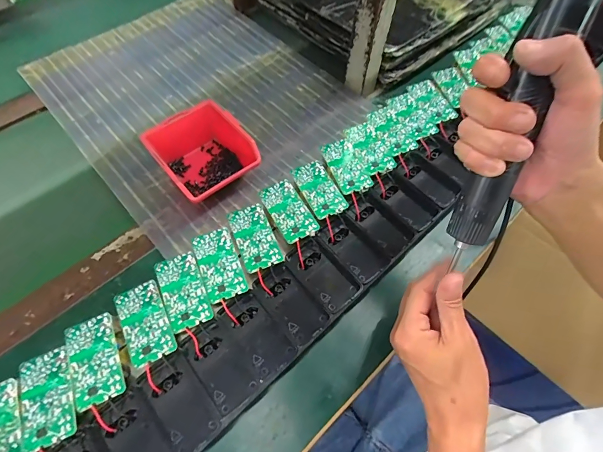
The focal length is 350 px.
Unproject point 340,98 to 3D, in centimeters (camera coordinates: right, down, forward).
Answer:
(6.6, -21.2, 57.7)

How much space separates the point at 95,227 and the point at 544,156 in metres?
0.557

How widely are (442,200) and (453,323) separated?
0.173m

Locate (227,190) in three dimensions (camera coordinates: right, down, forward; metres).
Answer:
(-0.104, -0.049, 0.484)

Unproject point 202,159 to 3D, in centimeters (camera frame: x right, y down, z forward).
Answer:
(-14.5, -9.8, 50.7)

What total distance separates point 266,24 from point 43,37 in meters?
0.453

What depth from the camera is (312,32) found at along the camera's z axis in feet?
2.071

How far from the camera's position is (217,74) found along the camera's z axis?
1.966 feet

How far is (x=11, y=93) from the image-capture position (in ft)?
1.967

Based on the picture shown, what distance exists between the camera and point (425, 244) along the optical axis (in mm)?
455

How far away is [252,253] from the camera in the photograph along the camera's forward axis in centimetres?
36.5

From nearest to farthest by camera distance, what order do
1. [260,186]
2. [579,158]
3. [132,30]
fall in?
[579,158] < [260,186] < [132,30]

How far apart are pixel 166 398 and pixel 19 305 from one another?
23.7cm

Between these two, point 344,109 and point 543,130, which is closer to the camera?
point 543,130

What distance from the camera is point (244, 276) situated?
1.165ft

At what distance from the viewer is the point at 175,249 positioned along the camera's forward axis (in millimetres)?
439

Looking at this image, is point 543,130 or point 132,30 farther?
point 132,30

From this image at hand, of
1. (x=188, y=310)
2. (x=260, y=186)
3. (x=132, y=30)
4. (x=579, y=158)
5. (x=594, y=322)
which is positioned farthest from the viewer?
(x=132, y=30)

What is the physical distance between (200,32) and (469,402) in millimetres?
708

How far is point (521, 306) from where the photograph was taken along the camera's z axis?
1.870ft

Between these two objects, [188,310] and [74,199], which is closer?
[188,310]

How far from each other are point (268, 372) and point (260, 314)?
0.186ft

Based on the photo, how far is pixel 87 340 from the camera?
31.7 centimetres
